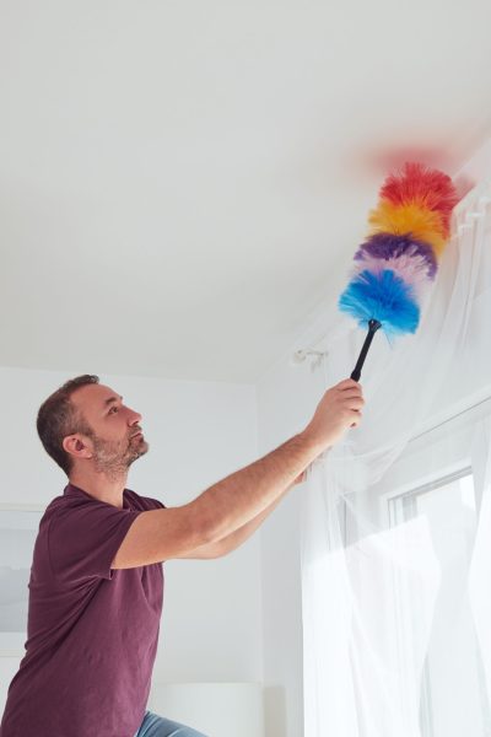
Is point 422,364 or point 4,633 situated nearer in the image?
point 422,364

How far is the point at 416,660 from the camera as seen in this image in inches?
80.1

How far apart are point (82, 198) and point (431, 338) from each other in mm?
986

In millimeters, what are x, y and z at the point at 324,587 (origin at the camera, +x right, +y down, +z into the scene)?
(217, 601, 2488)

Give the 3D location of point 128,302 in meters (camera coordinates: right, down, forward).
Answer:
(-0.39, -0.22, 3.01)

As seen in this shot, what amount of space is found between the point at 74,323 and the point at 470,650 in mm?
1841

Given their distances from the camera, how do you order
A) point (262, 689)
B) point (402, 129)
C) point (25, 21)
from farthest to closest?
point (262, 689), point (402, 129), point (25, 21)

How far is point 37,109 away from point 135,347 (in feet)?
4.66

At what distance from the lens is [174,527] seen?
1855mm

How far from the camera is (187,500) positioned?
11.7 feet

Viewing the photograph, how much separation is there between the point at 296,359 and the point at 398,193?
918 mm

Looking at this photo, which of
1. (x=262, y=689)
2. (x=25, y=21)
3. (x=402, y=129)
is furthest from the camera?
(x=262, y=689)

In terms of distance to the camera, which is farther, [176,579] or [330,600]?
[176,579]

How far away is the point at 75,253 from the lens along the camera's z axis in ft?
8.81

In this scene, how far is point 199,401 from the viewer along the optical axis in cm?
373

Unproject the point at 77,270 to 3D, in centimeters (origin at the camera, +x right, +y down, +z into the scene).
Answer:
(-51, -30, 279)

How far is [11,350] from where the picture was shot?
11.1 feet

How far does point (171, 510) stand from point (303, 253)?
3.59ft

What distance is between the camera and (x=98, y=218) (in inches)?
98.5

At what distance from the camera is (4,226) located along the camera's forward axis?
2.54 metres

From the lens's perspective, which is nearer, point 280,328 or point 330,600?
point 330,600

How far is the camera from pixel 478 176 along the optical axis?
7.26 feet

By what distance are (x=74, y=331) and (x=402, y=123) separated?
61.0 inches
